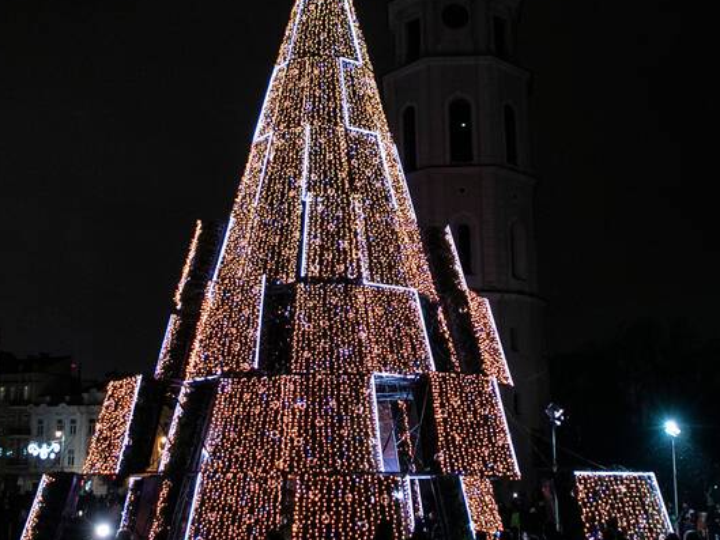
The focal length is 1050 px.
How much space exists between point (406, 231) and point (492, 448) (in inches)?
168

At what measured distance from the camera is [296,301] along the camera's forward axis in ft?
61.1

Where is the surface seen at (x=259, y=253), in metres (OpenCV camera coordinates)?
(-1.86, -0.30, 19.24)

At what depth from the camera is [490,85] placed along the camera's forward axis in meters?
52.1

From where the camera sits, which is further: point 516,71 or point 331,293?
point 516,71

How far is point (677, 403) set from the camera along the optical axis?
6467cm

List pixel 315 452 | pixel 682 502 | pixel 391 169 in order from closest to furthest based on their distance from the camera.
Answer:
pixel 315 452 < pixel 391 169 < pixel 682 502

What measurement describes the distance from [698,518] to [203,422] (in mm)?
13924

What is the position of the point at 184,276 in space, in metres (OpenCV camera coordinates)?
(-3.72, 0.15, 22.01)

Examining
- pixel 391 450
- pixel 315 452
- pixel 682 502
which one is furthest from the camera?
pixel 682 502

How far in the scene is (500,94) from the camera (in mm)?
52489

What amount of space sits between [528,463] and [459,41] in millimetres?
21088

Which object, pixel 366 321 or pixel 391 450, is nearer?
pixel 366 321

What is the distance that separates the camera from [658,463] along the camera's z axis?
58.9 metres

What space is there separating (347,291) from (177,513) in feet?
17.8

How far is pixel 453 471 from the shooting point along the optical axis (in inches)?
704

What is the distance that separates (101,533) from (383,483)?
4822 mm

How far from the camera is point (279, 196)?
1959 centimetres

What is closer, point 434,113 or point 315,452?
point 315,452

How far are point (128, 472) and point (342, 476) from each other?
423cm

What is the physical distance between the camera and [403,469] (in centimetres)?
1906

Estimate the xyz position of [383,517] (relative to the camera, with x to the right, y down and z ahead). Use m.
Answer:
(0.35, 3.88, 16.72)

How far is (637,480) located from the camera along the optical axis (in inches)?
727
